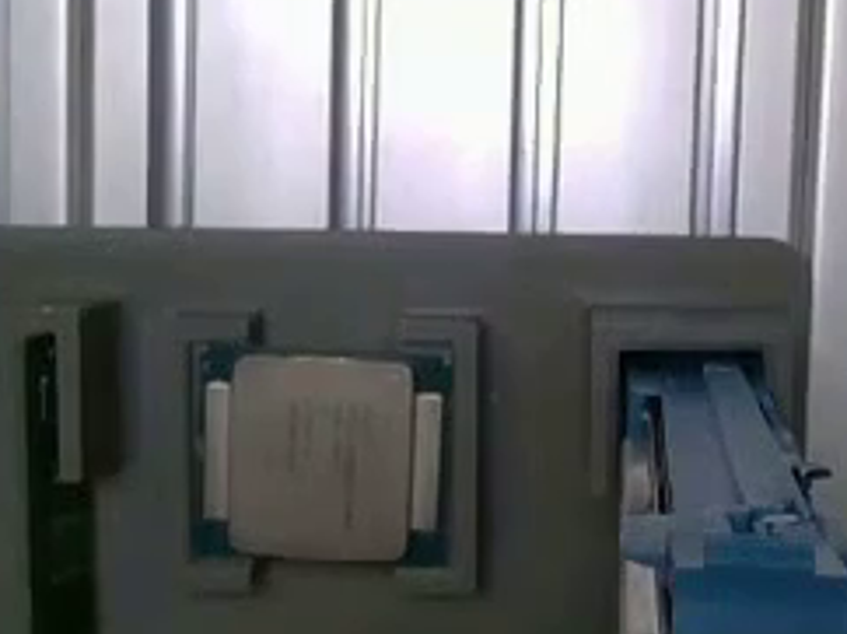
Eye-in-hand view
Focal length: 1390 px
The real-world width of the small silver chip at (320, 422) is close to 4cm.
The z-distance from the camera to the small silver chip at (320, 422) is 28cm.
